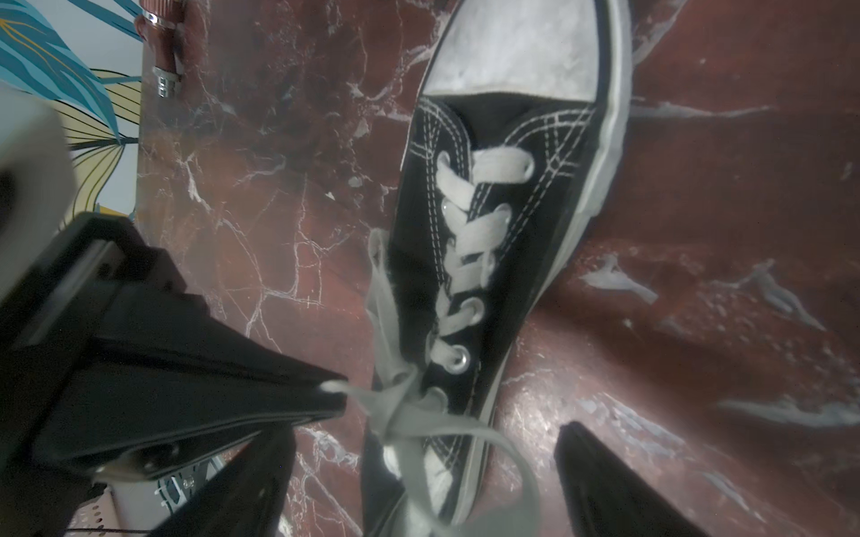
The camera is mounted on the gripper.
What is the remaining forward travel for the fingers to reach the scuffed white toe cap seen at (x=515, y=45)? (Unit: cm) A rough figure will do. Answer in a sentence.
The scuffed white toe cap seen at (x=515, y=45) lies ahead of the gripper tips, along the gripper axis, by 6 cm.

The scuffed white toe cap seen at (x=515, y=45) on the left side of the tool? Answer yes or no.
no

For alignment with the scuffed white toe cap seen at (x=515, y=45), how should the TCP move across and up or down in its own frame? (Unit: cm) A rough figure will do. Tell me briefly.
It's 3 cm to the right and 10 cm up.

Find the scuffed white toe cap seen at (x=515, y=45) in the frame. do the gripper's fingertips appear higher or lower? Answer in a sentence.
The gripper's fingertips are lower in the frame.

